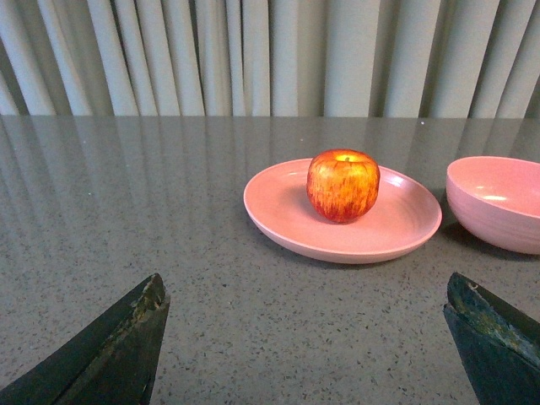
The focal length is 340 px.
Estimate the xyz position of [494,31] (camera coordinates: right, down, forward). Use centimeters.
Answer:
(42.0, -32.7, 62.2)

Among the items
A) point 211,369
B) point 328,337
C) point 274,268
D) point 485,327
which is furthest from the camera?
point 274,268

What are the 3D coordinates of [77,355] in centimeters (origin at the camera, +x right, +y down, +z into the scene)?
(-3.8, 3.0, 6.7)

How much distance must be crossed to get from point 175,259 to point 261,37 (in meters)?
0.504

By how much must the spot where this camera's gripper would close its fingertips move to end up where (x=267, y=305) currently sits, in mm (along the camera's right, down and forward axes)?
(-11, 49, 143)

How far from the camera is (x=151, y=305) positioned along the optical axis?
0.282 feet

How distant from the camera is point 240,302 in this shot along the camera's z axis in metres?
0.247

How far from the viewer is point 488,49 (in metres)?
0.643

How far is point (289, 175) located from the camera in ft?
1.310

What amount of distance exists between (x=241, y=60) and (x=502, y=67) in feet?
1.661

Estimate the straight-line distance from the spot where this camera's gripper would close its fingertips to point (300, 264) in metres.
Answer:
0.186

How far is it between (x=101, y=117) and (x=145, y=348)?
0.721 meters

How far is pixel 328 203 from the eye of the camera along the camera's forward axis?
0.305 meters

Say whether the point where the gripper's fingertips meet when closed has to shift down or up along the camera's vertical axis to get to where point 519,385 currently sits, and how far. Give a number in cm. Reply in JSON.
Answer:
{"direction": "down", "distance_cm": 1.8}

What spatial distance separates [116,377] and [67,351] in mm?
12

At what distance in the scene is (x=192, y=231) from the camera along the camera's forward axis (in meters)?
0.329

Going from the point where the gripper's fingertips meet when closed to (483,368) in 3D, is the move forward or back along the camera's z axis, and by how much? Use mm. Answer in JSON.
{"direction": "back", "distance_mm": 19}

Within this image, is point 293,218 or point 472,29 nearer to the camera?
point 293,218

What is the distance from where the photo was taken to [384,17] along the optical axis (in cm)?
62.5

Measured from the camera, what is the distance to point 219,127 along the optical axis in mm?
635

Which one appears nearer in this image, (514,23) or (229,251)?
(229,251)

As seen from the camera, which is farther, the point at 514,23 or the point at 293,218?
the point at 514,23

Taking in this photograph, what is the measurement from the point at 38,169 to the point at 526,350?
54.6cm

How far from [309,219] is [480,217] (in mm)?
148

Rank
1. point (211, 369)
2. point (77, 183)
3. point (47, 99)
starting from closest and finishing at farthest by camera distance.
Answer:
1. point (211, 369)
2. point (77, 183)
3. point (47, 99)

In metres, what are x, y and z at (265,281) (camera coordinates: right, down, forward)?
(-0.003, 0.059, 0.267)

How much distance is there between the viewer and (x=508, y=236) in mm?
267
